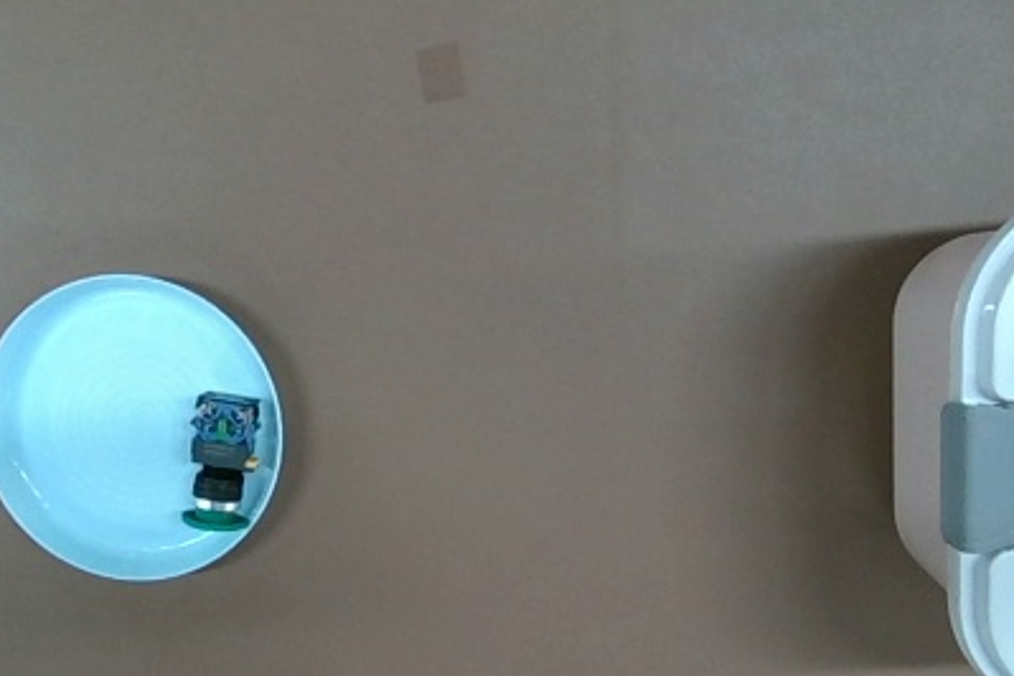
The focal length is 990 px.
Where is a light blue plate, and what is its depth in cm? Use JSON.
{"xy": [100, 372], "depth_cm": 59.7}
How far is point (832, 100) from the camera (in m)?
0.538
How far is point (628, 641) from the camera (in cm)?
60.2
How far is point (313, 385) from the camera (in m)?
0.591
